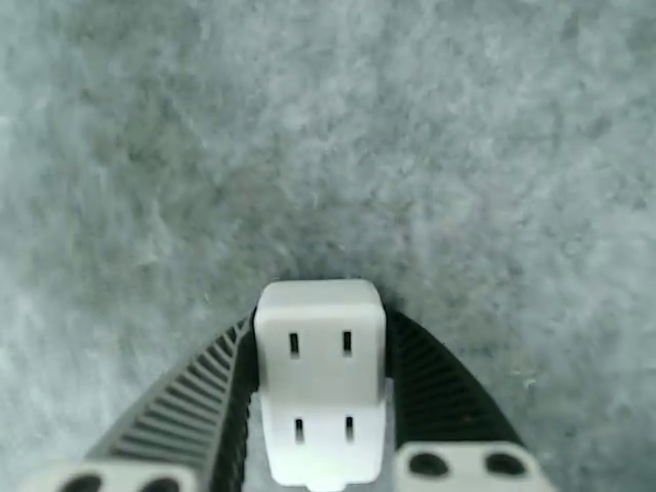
> How far from the surface at (487, 378) is the surface at (51, 337)?
a: 17.9cm b: 11.4cm
b: 11.4cm
> Tell me: the surface at (300, 212) or the surface at (539, 412), which is nearer the camera?
a: the surface at (300, 212) b: the surface at (539, 412)
a: the surface at (300, 212)
> Estimate how far from the lens the surface at (559, 393) is.
a: 12.3cm b: 6.8cm c: 22.0cm
a: 12.3cm
> Please determine whether the surface at (51, 337) is closer to the camera than the surface at (240, 393).
a: No b: Yes
a: No
> For this image, determine the depth of the surface at (451, 316).
a: 5.3cm b: 3.6cm c: 11.4cm d: 7.8cm
c: 11.4cm
